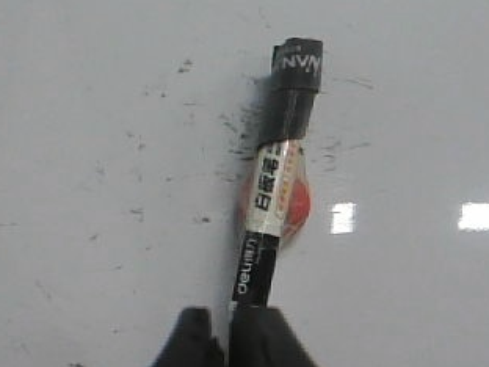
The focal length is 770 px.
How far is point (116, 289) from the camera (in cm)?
32.8
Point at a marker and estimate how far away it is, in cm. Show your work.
Pixel: (298, 58)
Edge pixels: (255, 170), (296, 177)
Size in pixels = √((296 − 255)² + (177 − 170)²) = 42 px
Physical size ≈ 1.7 cm
Depth = focal length × physical size / size in pixels = 770 × 1.7 / 42 = 31.2 cm
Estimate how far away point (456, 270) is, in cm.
32.1
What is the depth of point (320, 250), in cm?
32.5
